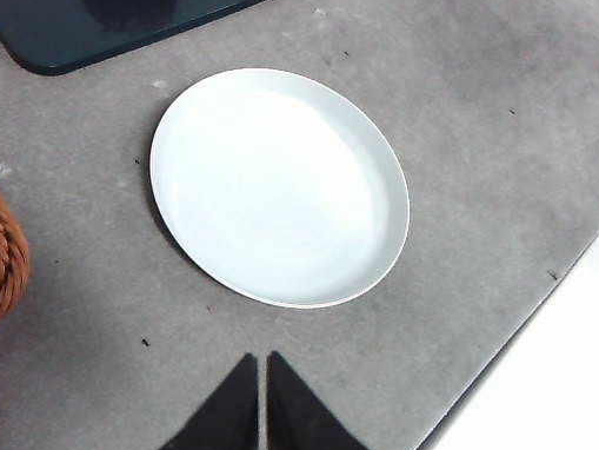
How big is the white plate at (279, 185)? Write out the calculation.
Real size ≈ 18.7 cm
Edges: (184, 92), (376, 284)
Size in the image = √((376 - 184)² + (284 - 92)²) = 272 px
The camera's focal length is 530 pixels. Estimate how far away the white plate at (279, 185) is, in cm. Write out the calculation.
Distance = focal length · real size / size in the image = 530 · 18.7 / 272 = 36.4 cm
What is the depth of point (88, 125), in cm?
35.9
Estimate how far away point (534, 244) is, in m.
0.43
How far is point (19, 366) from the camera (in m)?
0.29
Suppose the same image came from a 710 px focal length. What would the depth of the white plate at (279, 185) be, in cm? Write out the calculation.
Distance = focal length · real size / size in the image = 710 · 18.7 / 272 = 48.8 cm
